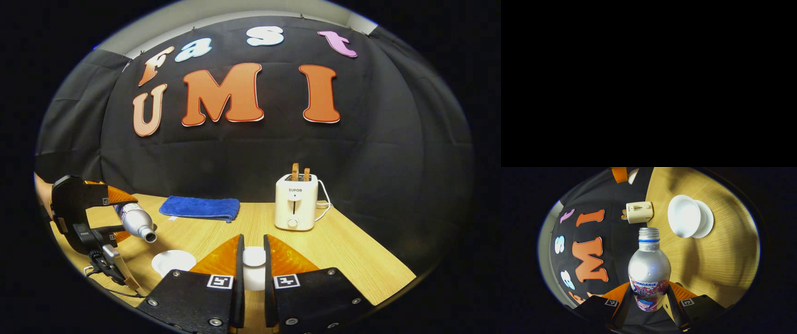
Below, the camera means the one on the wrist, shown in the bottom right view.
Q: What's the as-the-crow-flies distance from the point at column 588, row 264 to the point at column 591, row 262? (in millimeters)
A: 29 mm.
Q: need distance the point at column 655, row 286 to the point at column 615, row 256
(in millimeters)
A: 472 mm.
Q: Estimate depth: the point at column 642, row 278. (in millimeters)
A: 84 mm.
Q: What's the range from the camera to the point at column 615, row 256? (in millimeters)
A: 491 mm.
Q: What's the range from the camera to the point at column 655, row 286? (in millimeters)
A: 88 mm.
